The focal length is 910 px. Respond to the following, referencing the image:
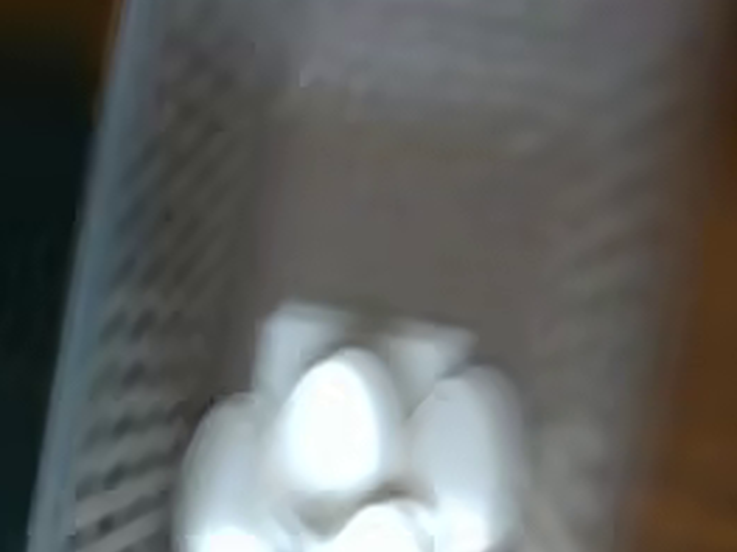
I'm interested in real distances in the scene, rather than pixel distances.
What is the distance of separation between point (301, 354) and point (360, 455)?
1.55 inches

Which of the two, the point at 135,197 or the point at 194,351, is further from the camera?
the point at 194,351

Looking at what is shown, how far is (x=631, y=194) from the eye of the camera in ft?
0.97

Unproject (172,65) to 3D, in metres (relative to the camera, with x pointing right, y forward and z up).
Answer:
(-0.057, 0.266, 0.060)

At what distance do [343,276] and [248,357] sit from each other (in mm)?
42

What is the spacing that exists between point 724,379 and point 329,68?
6.39 inches

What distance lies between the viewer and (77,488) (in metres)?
0.23

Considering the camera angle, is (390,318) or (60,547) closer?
(60,547)

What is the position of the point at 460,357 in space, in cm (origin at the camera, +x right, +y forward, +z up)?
(3.0, 29.5, -2.7)

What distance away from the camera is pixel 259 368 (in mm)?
301

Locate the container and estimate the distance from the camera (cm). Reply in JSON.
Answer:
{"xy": [149, 284], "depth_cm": 26.4}

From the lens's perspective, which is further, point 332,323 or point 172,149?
point 332,323

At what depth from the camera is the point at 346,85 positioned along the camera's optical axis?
12.09 inches

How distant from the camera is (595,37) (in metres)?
0.30

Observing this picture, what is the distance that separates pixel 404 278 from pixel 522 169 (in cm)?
5.2

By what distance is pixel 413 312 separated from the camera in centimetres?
29.8

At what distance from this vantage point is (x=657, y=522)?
0.946ft

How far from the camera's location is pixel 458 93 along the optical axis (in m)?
0.30
